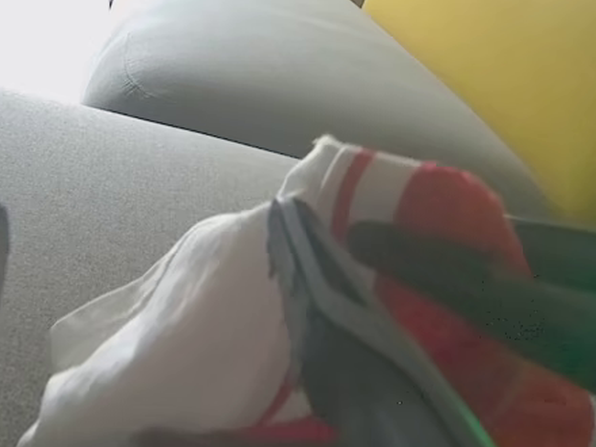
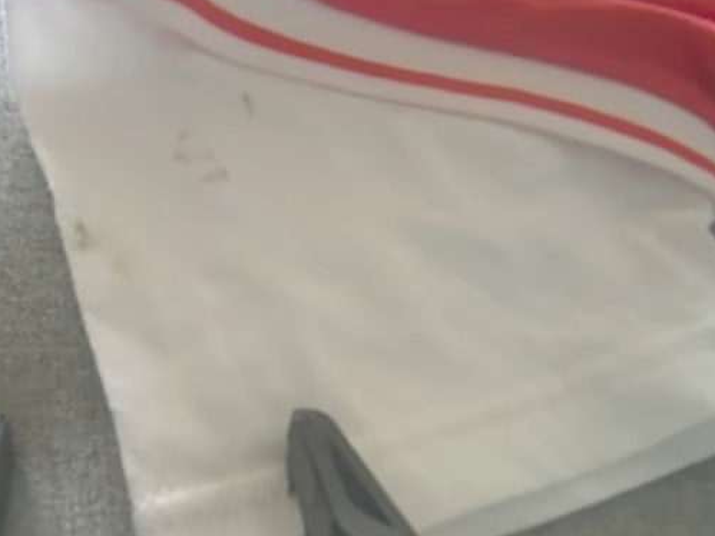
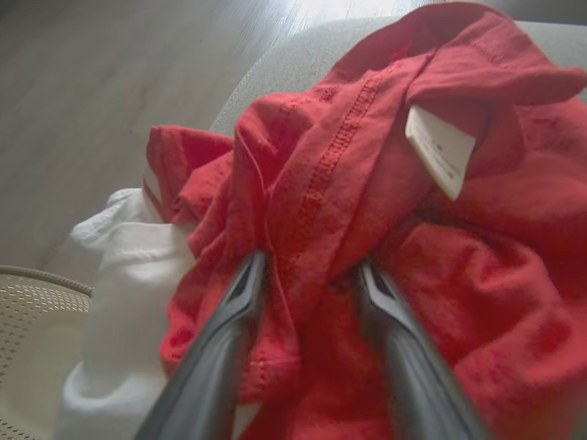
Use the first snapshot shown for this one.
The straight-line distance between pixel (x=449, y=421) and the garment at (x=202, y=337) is 11 cm.
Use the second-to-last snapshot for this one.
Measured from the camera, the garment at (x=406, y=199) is 13 cm away.
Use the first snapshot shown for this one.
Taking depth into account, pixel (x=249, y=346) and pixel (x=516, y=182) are 73 cm apart.
